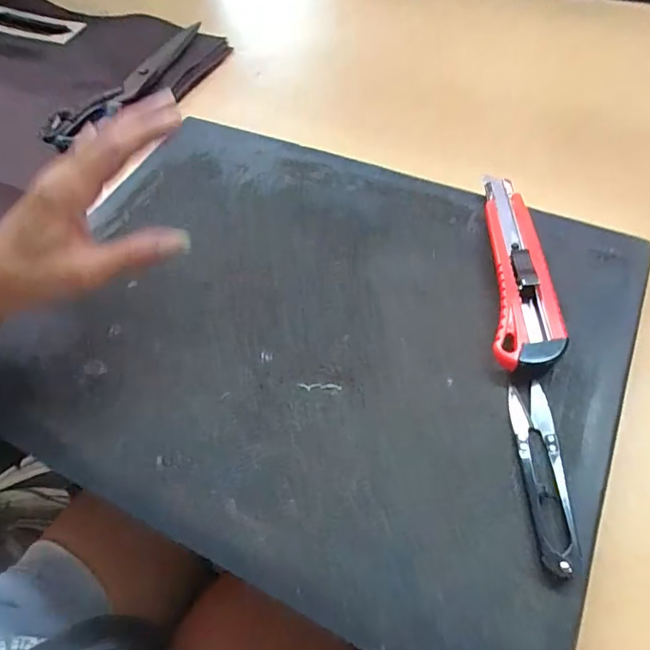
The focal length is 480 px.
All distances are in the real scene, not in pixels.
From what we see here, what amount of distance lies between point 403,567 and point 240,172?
30.4 cm

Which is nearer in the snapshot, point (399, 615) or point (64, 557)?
point (399, 615)

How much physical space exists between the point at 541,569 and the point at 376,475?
8.8 centimetres

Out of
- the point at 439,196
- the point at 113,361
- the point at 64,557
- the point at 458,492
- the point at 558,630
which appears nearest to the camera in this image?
the point at 558,630

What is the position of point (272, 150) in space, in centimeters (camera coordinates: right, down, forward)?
(-4.5, -14.9, 39.9)

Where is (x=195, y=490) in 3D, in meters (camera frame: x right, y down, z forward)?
(-0.070, 0.089, 0.261)

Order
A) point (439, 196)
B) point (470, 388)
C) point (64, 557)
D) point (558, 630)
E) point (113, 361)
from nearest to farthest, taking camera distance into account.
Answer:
point (558, 630)
point (470, 388)
point (113, 361)
point (439, 196)
point (64, 557)

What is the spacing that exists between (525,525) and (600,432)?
6.9 cm

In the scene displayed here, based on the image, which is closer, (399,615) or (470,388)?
(399,615)

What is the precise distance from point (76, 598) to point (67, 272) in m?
0.287

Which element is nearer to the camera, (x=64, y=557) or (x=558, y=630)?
(x=558, y=630)

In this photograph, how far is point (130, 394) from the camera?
0.294m

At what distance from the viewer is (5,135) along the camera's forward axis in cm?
54.9

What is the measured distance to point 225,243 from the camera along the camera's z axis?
36.0 centimetres

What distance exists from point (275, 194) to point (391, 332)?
6.11 inches

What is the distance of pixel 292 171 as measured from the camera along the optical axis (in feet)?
1.258

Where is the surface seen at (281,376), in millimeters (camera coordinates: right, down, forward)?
(-26, 31, 289)

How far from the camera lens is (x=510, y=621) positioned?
0.216m

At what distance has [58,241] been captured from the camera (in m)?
0.241

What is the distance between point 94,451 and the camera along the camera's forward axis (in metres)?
0.278

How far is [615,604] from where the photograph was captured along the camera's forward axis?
23.1 centimetres

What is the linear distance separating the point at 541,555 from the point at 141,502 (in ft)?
0.661

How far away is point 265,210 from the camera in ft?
1.226
